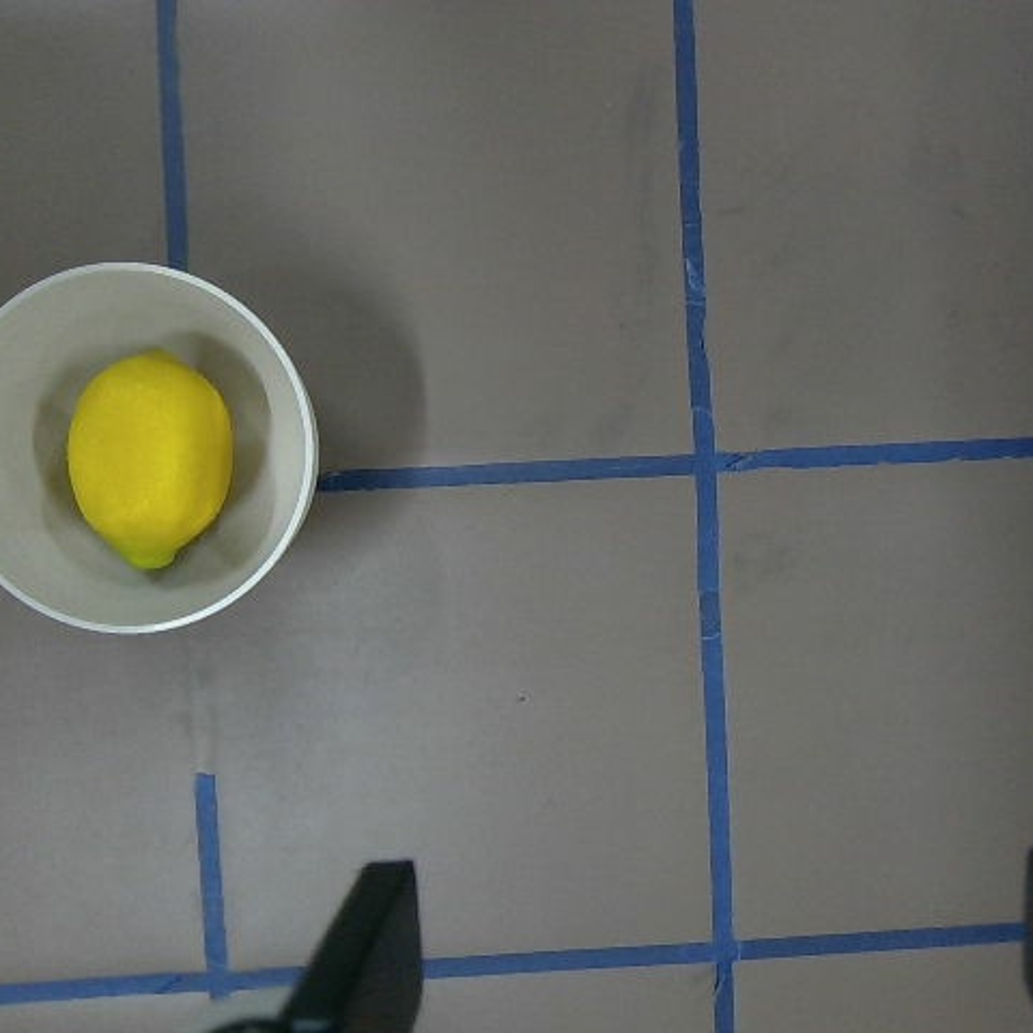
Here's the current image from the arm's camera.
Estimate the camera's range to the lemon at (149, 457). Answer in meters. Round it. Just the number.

0.42

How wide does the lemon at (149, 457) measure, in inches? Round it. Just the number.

3

